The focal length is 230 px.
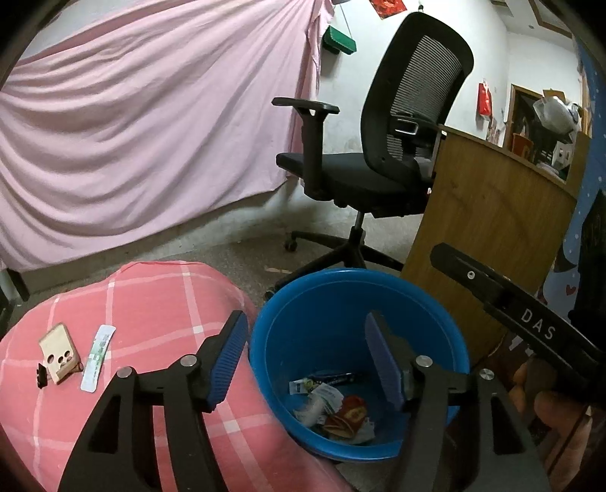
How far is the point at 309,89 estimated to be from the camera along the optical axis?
31.31 inches

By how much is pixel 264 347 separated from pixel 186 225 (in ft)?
2.993

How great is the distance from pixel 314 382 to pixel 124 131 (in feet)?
3.250

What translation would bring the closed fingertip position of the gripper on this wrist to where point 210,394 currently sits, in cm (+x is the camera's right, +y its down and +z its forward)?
(-3.1, 1.1, -6.8)

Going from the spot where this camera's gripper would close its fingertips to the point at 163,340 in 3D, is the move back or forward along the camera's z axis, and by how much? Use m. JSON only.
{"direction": "forward", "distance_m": 0.042}

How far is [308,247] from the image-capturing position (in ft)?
3.836

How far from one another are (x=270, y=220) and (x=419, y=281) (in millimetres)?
795

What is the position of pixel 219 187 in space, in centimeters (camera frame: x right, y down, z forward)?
(-35.6, -28.6, 90.8)

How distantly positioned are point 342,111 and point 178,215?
916mm

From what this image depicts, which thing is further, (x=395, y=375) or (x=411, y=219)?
(x=411, y=219)

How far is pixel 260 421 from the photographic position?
0.425 feet

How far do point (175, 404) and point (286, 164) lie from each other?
0.738 metres

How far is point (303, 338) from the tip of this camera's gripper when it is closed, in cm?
24.6

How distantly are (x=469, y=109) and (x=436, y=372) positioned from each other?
254.3cm

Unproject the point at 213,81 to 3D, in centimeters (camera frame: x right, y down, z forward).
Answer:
(-34.4, -66.2, 65.1)

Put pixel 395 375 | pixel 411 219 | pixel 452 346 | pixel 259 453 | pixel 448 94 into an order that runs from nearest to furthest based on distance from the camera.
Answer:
1. pixel 395 375
2. pixel 259 453
3. pixel 452 346
4. pixel 448 94
5. pixel 411 219

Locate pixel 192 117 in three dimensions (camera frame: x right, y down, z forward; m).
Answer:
(-0.423, -0.524, 0.696)

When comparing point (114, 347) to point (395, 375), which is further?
point (114, 347)

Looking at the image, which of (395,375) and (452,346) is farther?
(452,346)

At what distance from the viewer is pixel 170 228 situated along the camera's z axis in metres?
0.924

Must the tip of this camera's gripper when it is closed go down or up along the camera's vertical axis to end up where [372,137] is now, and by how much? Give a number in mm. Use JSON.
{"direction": "up", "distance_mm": 294}

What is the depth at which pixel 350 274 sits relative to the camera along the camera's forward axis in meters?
0.335

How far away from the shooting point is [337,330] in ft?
1.237

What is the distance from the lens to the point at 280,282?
846 millimetres

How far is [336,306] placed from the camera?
34.7 centimetres

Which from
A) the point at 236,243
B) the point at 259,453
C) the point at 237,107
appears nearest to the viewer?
the point at 259,453

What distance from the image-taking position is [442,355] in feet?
0.783
